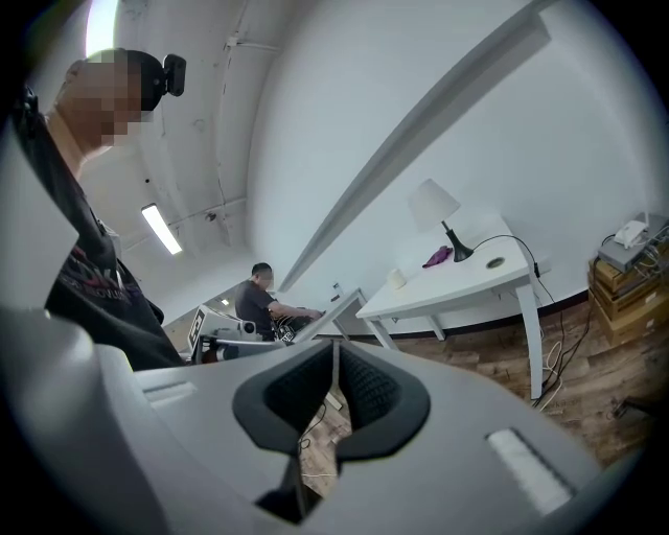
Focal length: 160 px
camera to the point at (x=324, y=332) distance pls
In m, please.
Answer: 3.0m.
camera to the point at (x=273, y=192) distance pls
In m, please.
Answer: 1.8m.
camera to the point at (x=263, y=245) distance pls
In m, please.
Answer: 2.8m.
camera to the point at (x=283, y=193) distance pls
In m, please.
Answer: 1.6m.
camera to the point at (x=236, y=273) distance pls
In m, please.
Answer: 3.3m.
